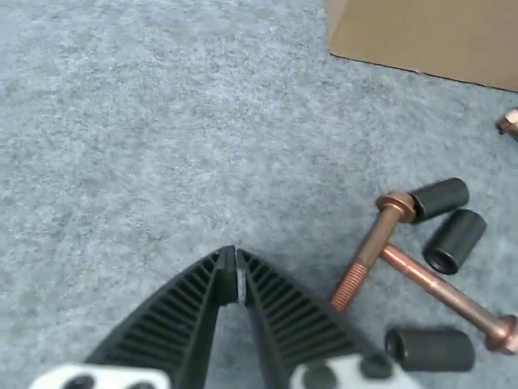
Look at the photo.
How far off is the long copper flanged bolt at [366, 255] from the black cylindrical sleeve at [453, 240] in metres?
0.047
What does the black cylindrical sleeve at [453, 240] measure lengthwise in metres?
0.037
